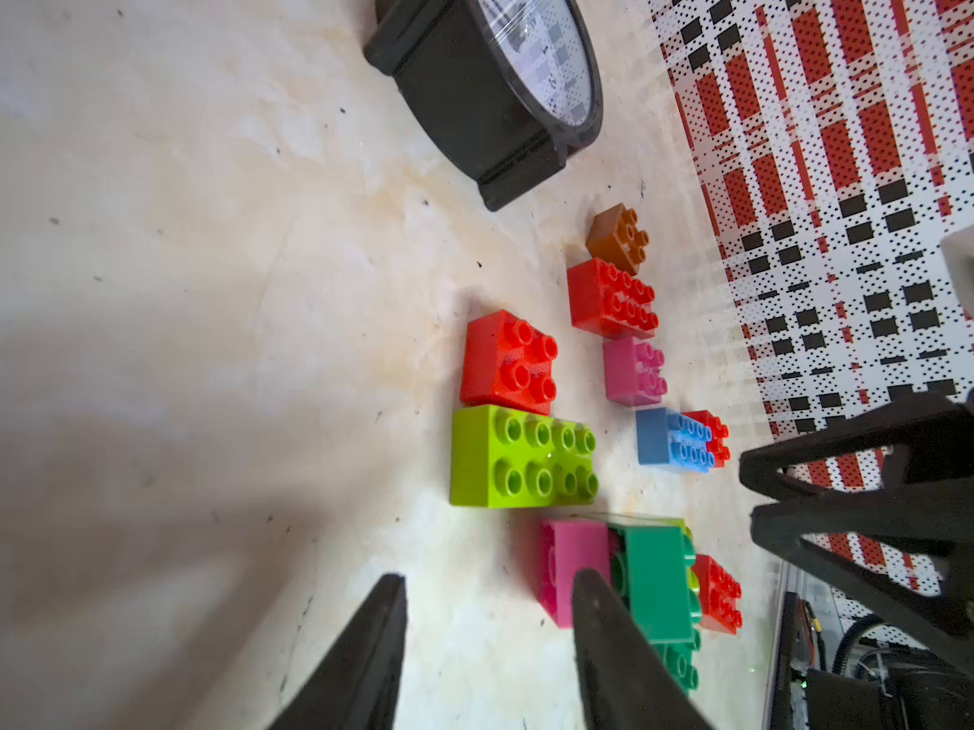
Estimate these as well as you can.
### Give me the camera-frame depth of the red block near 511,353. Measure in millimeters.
154

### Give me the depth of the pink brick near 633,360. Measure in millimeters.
229

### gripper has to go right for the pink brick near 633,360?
Yes

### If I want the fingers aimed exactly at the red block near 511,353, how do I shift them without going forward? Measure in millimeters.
9 right, 21 up

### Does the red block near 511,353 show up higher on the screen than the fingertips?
Yes

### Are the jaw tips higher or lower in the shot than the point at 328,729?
Higher

